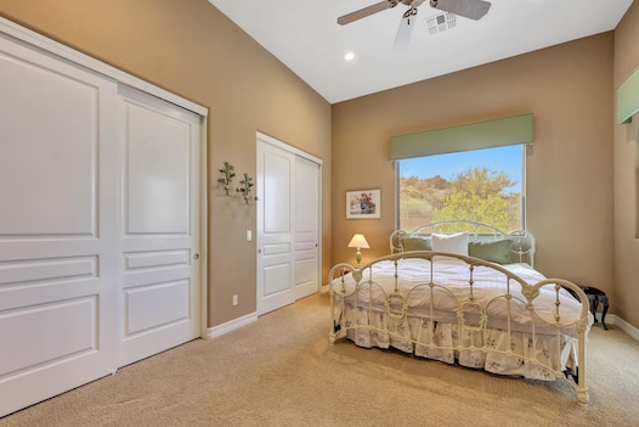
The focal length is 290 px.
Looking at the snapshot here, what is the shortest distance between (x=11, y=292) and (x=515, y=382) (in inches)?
139

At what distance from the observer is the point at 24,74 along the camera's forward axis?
1.88 meters

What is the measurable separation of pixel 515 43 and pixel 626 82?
1269mm

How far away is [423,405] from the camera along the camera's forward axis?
6.05 feet

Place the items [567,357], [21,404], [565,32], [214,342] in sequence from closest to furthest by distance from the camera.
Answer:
[21,404] → [567,357] → [214,342] → [565,32]

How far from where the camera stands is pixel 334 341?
284 cm

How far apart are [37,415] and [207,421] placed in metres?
1.09

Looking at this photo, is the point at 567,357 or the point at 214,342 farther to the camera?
the point at 214,342

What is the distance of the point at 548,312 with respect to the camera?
6.88 feet

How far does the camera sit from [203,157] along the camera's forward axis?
3.08 metres

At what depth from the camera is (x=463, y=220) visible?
174 inches

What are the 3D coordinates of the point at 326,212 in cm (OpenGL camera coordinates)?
(11, 0, -536)

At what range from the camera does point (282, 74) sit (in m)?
4.27

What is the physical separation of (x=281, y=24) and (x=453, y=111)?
2.80 metres

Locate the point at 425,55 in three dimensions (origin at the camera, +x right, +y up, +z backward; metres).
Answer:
(1.44, 2.13, -4.10)

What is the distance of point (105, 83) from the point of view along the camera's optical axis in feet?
7.54

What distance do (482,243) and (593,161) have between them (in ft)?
5.43

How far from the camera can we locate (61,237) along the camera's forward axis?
1.98m

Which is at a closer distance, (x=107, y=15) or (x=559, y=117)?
(x=107, y=15)

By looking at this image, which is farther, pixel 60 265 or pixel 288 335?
pixel 288 335

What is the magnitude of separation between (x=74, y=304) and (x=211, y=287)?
3.91 ft

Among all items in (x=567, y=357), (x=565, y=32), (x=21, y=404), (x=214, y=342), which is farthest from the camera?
(x=565, y=32)

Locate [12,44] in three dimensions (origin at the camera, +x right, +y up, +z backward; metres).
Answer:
(-1.95, 1.06, -1.84)
